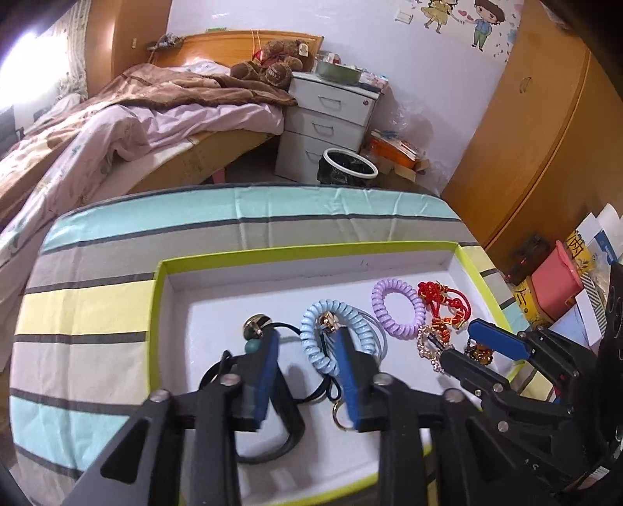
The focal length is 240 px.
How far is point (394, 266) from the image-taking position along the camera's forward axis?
8.46 inches

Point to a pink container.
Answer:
(557, 280)

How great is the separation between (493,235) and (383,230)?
778mm

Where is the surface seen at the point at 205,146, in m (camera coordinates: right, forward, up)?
(-0.333, 0.643, 0.404)

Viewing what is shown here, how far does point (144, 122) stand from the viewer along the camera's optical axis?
0.428 meters

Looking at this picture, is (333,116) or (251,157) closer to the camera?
(333,116)

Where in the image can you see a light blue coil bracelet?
[311, 350]

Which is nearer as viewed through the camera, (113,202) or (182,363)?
(182,363)

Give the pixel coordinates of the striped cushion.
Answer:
(97, 311)

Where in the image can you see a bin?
(349,164)

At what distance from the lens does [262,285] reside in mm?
177

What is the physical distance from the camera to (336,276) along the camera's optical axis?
19.6 centimetres

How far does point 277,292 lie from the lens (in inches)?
6.94

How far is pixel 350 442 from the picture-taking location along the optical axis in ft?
0.391

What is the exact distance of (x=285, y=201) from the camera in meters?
0.246

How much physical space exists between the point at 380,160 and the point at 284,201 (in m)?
1.152

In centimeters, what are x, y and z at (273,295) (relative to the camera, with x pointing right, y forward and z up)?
(-2.7, 17.4, -1.7)

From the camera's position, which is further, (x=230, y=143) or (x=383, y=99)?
(x=383, y=99)

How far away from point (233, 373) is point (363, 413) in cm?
5.2

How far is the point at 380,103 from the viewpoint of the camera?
3.570 ft

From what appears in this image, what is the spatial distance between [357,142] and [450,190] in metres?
0.733

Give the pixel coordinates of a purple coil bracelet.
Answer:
(379, 311)
